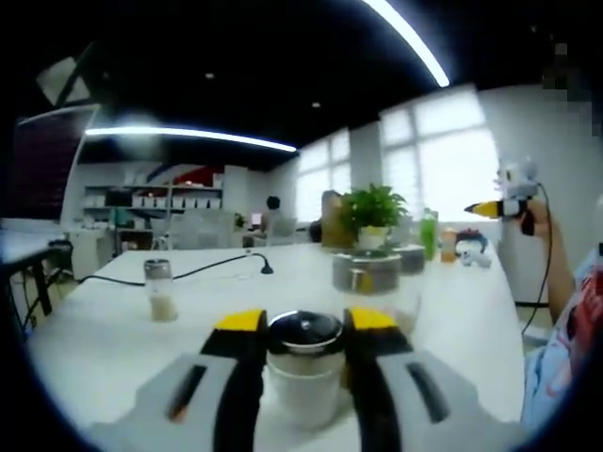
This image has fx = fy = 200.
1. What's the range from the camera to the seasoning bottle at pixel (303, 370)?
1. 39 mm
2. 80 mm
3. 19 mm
2. 80 mm
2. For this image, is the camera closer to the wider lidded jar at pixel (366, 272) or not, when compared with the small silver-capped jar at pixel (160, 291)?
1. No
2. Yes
2. Yes
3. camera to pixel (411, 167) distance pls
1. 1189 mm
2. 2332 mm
2. 2332 mm
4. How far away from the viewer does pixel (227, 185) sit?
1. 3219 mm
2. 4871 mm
2. 4871 mm
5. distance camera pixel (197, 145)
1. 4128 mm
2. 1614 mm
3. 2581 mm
1. 4128 mm
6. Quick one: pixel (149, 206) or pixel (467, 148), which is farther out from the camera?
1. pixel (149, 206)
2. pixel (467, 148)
1. pixel (149, 206)
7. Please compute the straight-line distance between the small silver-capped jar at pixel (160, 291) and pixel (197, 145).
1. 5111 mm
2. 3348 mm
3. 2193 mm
1. 5111 mm
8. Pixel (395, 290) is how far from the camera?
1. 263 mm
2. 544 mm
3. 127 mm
3. 127 mm
